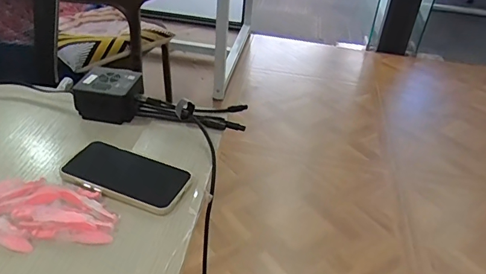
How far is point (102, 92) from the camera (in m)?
0.575
